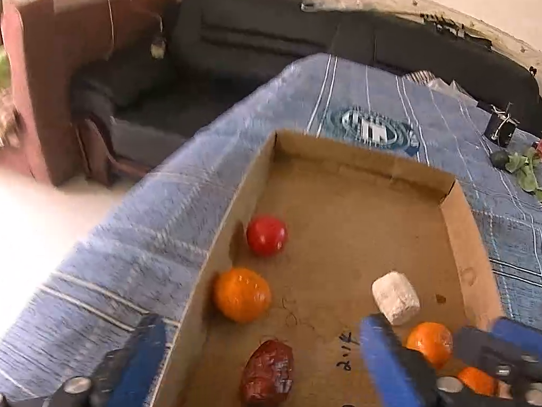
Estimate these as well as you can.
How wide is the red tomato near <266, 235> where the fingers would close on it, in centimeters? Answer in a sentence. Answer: The red tomato near <266, 235> has a width of 3.0 centimeters.
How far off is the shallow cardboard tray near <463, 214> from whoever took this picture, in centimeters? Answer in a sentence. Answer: The range from the camera to the shallow cardboard tray near <463, 214> is 27.4 centimeters.
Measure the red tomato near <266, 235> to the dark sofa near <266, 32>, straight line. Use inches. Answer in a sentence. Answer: The Euclidean distance from the red tomato near <266, 235> to the dark sofa near <266, 32> measures 53.1 inches.
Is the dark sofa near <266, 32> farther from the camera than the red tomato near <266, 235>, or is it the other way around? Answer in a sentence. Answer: Of the dark sofa near <266, 32> and the red tomato near <266, 235>, the more distant from the viewpoint is the dark sofa.
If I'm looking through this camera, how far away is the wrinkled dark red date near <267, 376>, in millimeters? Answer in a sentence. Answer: The z-distance from the camera to the wrinkled dark red date near <267, 376> is 159 millimeters.
